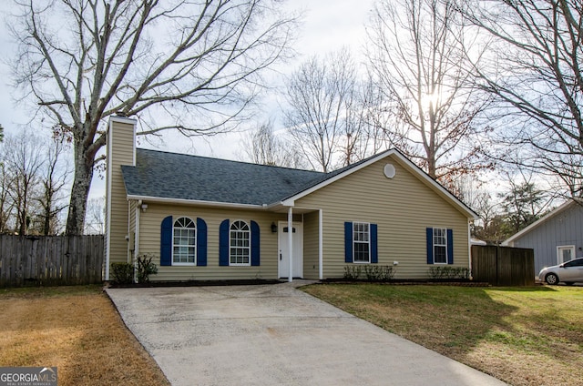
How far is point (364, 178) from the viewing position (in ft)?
54.1

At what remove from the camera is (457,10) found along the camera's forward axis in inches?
408

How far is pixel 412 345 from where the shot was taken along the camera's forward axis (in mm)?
7512

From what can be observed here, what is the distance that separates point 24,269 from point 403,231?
12.9 m

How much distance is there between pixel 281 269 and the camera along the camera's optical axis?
52.9 feet

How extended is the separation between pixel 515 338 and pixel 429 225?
31.6 ft

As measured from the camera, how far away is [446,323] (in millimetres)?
9414

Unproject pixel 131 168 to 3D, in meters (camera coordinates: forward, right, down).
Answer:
(15.54, -5.46, -0.82)

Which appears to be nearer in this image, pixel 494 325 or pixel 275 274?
pixel 494 325

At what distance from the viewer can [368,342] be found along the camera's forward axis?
24.6ft

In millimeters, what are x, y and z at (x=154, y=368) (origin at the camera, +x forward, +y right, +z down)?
(5648, -1701, 2175)

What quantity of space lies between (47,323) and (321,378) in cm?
531

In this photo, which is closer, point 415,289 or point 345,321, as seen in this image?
point 345,321

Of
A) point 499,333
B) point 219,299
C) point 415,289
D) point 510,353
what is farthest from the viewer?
point 415,289

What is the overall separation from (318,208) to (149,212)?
5422 millimetres

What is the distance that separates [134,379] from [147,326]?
2523 millimetres

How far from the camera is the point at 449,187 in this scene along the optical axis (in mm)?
26953

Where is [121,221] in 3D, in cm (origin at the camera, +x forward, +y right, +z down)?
(1559, -582, 98)

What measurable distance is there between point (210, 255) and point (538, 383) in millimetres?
10639

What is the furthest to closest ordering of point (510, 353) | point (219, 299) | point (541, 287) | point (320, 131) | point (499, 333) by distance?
point (320, 131), point (541, 287), point (219, 299), point (499, 333), point (510, 353)

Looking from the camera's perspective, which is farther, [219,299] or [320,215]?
[320,215]

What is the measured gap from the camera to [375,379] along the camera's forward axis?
571 cm

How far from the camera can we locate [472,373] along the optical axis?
6.18 meters
